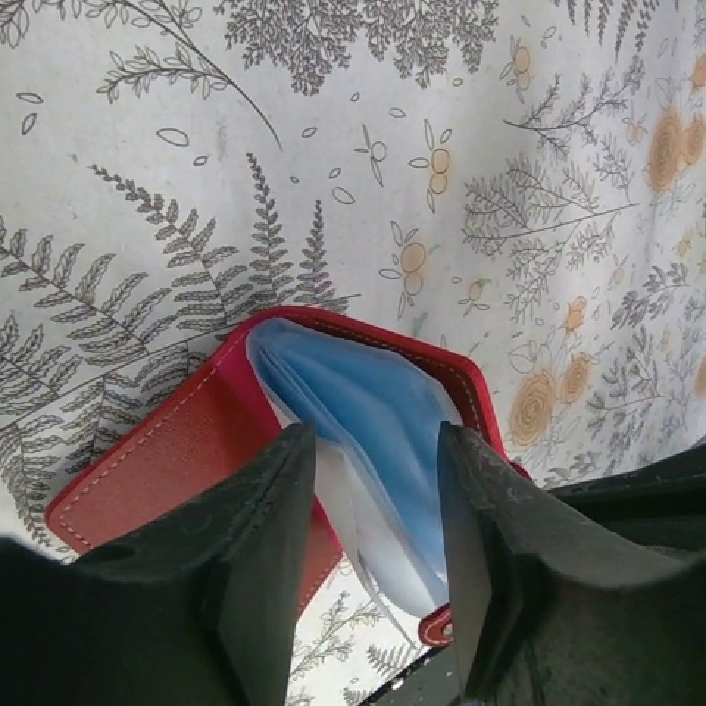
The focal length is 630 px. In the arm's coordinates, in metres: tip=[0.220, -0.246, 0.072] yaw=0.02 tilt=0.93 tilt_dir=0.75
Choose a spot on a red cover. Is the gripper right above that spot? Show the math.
Red cover: pixel (214, 425)
Going straight down, the gripper lands at: (354, 428)
Gap right in the image ≈ -0.011 m
Gap up in the image ≈ -0.011 m
Image right, in the arm's axes = (cos(yaw), sin(yaw)) = (cos(0.02), sin(0.02)) = (1.000, 0.020)
Image up, in the arm's axes = (-sin(yaw), cos(yaw)) = (-0.020, 1.000)
Move = gap right × image right + gap up × image up = -0.011 × (1.000, 0.020) + (-0.011) × (-0.020, 1.000) = (-0.011, -0.011) m
Goal = tip + move = (0.220, -0.246) + (-0.011, -0.011) = (0.209, -0.257) m
Distance to move = √((-0.011)² + (-0.011)²) = 0.016 m
Lined up (within 0.02 m)? 0.016 < 0.02, so yes
